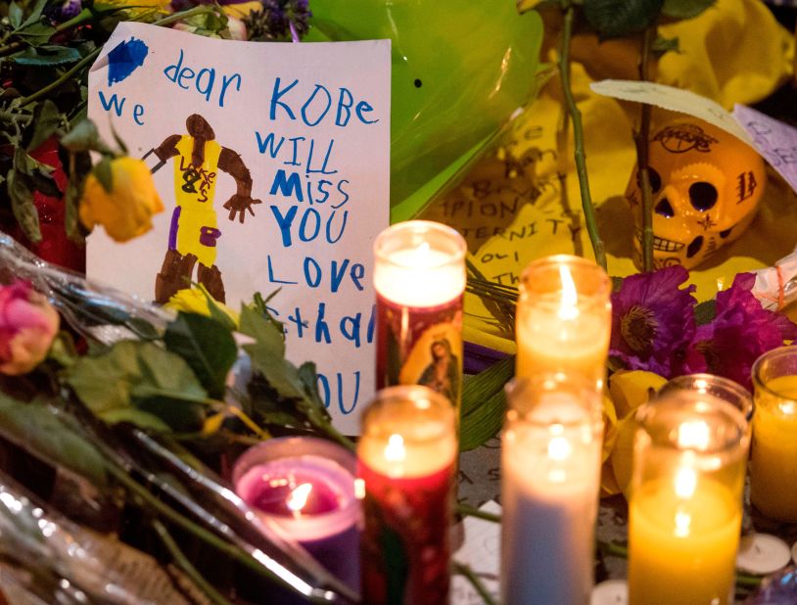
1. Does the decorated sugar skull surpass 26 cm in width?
Nope
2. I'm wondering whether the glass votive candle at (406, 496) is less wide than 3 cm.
Nope
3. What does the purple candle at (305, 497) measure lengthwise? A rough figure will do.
around 11 cm
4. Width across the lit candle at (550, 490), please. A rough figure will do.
Close to 6 cm.
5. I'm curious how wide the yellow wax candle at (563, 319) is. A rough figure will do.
6 cm
